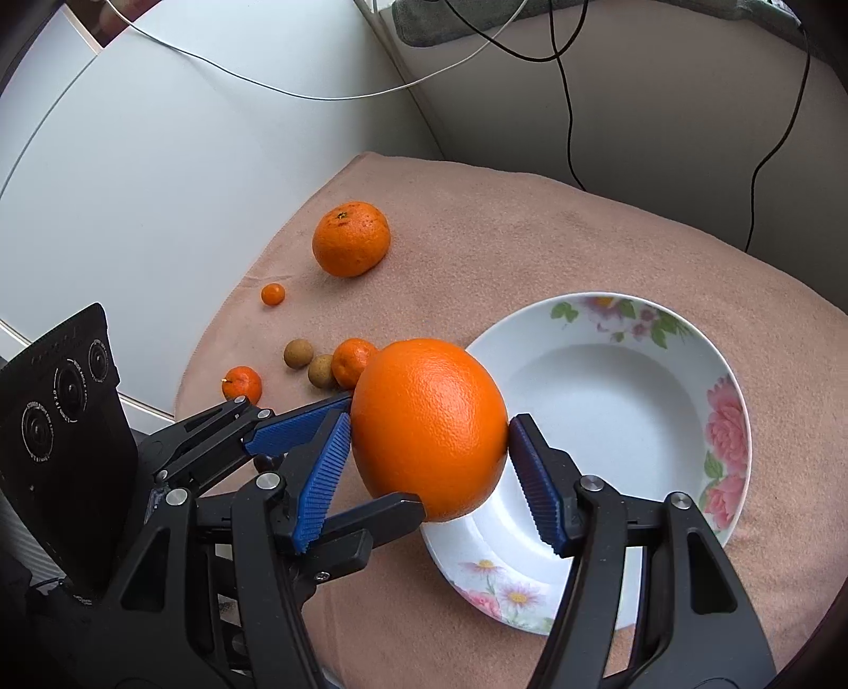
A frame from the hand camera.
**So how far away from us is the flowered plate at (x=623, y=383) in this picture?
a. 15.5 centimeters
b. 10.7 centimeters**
a. 15.5 centimeters

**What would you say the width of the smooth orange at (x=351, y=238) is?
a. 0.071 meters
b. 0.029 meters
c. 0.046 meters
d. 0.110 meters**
a. 0.071 meters

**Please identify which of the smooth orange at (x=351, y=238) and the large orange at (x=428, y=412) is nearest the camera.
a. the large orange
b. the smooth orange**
a. the large orange

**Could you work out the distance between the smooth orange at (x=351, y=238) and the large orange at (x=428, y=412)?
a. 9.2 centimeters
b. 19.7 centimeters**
b. 19.7 centimeters

